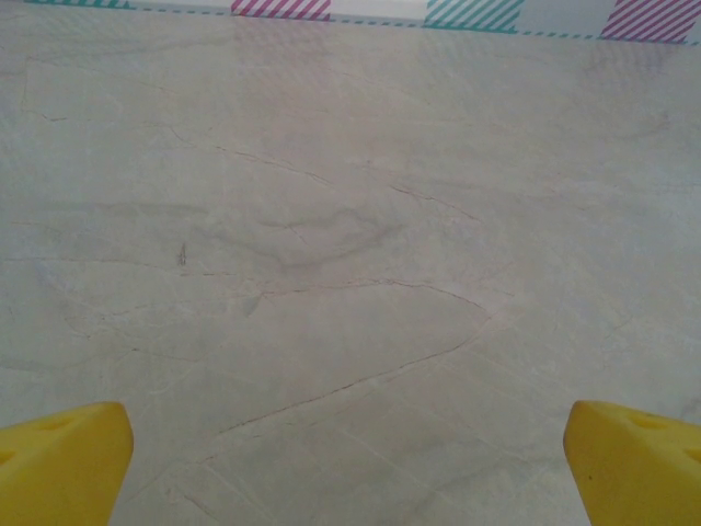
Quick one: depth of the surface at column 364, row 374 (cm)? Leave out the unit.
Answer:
17
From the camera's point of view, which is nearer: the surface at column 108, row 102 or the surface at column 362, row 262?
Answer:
surface at column 362, row 262
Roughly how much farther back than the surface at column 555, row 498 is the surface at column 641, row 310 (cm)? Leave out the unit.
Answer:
5
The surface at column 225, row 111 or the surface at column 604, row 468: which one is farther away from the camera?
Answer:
surface at column 225, row 111
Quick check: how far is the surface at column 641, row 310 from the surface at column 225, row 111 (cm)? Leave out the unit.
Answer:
25
